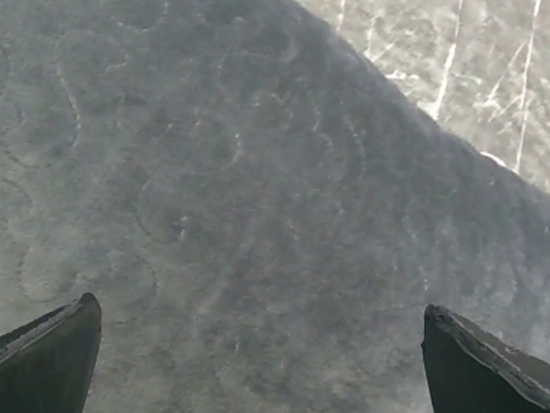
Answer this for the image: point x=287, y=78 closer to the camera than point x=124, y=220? No
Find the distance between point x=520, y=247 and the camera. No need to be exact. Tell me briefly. The picture puts point x=520, y=247 at a depth of 308 mm.
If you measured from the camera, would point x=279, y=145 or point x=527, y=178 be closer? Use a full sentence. In the depth comparison of point x=279, y=145 and point x=527, y=178, the closer one is point x=279, y=145.
